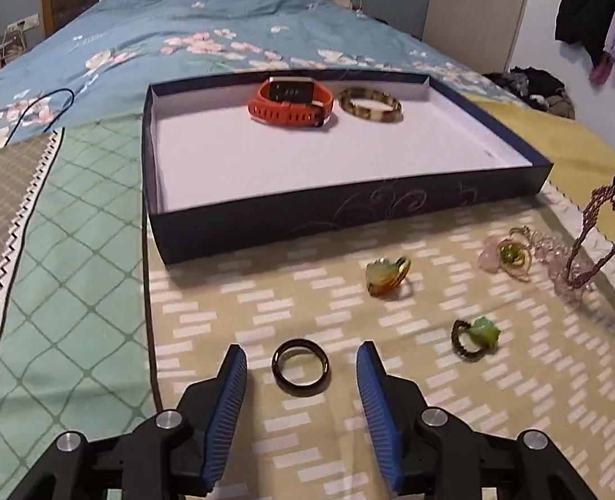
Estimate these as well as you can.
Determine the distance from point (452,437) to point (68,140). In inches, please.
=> 13.0
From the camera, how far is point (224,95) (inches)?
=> 11.1
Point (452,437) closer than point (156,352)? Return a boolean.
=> True
